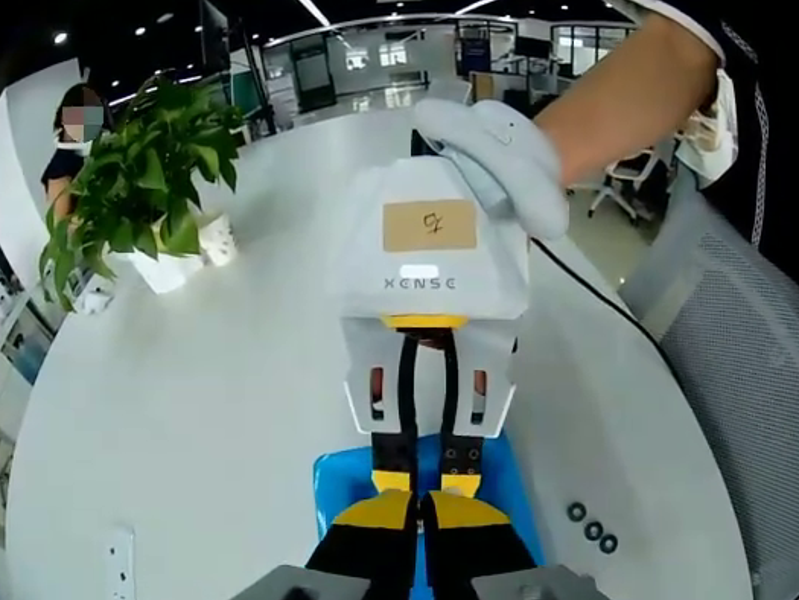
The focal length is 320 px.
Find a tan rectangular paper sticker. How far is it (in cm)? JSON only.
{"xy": [417, 224], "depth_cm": 8.2}
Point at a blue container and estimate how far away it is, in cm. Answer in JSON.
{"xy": [343, 474], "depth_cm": 20.0}
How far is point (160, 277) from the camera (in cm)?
39.9
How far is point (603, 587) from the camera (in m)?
0.15
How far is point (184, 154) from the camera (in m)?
0.29
